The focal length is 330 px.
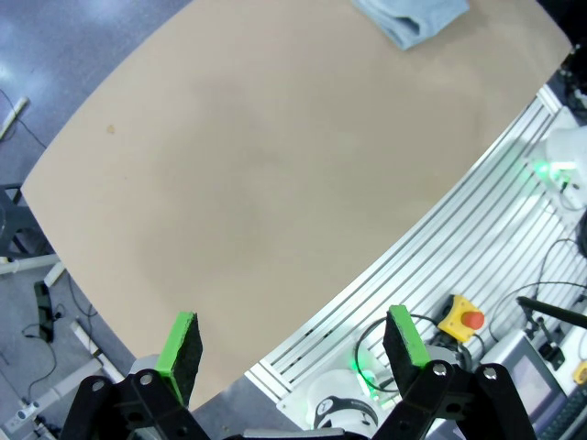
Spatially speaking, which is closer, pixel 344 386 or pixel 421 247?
pixel 344 386

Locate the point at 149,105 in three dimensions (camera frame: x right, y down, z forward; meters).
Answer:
(-0.259, -0.219, 0.542)

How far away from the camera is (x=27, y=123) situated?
1.444 m

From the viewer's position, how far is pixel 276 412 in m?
1.445

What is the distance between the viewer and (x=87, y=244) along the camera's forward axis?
21.65 inches

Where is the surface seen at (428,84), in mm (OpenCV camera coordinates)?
(245, -254, 528)

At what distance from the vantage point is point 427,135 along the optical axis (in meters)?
0.531

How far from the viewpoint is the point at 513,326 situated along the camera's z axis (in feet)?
2.210

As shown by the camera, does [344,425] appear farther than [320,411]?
No

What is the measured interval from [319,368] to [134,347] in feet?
1.278

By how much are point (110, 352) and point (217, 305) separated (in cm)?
132.1

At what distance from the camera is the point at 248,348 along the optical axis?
545 mm

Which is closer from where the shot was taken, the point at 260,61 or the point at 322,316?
the point at 260,61

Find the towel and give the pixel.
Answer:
(408,17)

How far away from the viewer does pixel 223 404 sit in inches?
57.07

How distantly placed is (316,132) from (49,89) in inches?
71.36

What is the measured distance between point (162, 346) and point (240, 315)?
16.4 cm

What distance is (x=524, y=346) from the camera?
610 millimetres
